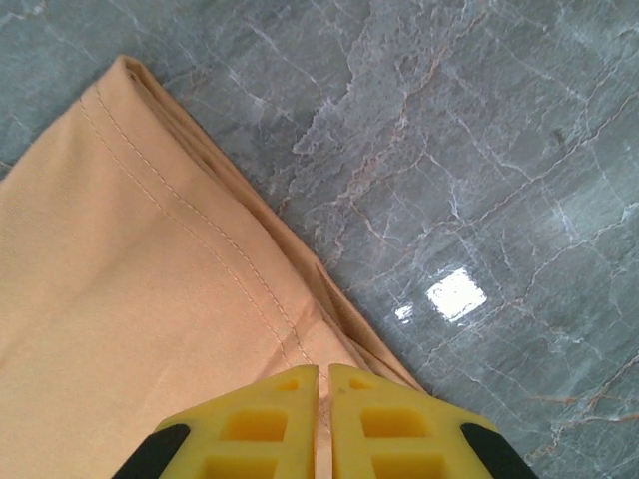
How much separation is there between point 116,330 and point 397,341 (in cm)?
10.0

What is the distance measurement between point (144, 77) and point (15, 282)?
7.9 centimetres

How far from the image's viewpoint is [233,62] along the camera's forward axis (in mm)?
119

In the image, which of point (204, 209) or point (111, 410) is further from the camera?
point (111, 410)

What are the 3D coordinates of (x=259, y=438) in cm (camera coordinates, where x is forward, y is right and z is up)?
(7.3, -1.2, -3.8)

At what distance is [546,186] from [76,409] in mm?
185

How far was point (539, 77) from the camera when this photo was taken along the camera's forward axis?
0.126 m

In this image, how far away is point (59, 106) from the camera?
0.388 ft

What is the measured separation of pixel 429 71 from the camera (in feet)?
0.405

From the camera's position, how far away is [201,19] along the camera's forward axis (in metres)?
0.116

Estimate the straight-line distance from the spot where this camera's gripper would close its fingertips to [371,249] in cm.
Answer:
5.4

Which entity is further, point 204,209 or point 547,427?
point 547,427

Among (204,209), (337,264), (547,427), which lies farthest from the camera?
(547,427)

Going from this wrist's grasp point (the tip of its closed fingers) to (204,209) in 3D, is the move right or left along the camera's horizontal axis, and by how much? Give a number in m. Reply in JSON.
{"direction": "left", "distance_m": 0.035}

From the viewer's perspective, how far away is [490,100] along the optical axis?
0.416 feet

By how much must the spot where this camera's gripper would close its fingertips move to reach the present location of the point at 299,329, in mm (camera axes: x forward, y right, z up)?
(31, -8, 5)

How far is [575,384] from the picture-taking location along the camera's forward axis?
6.01 inches

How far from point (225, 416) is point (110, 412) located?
0.330 ft

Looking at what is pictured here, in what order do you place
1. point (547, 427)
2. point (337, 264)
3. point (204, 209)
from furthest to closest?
point (547, 427) > point (337, 264) > point (204, 209)

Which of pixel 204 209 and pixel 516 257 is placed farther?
pixel 516 257

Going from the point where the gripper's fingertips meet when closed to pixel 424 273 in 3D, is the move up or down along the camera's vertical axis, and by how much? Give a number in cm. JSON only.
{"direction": "up", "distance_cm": 2.2}

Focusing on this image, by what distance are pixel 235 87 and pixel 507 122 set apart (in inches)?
3.51

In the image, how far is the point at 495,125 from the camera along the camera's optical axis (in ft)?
0.422

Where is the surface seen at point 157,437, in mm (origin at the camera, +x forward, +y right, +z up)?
(60, -26, -31)

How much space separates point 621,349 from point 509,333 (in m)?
0.047

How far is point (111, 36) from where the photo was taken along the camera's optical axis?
0.377ft

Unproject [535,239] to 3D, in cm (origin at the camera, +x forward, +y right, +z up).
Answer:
(13.8, 7.5, -0.1)
